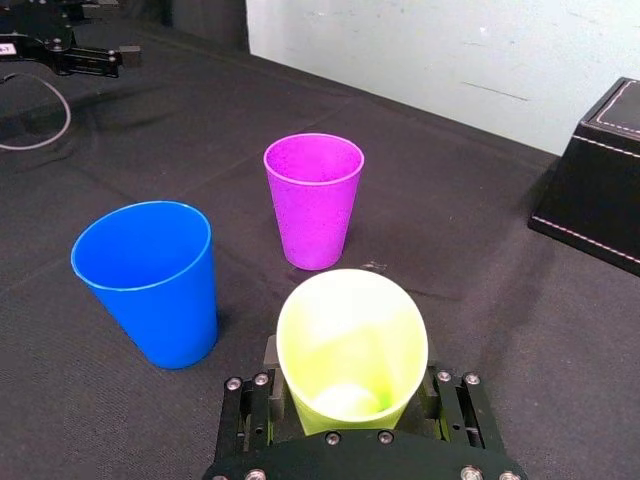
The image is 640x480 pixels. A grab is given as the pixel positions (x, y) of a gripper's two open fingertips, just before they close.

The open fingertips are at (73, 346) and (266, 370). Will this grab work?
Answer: No

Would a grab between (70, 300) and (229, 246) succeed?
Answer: Yes

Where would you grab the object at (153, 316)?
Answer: [[71, 313], [236, 255]]

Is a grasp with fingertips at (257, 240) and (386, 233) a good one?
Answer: No

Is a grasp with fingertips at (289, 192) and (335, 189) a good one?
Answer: No

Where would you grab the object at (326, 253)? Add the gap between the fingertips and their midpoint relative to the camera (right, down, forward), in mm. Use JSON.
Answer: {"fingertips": [[251, 192], [374, 195]], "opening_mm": 84, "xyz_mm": [-7, -36, 270]}

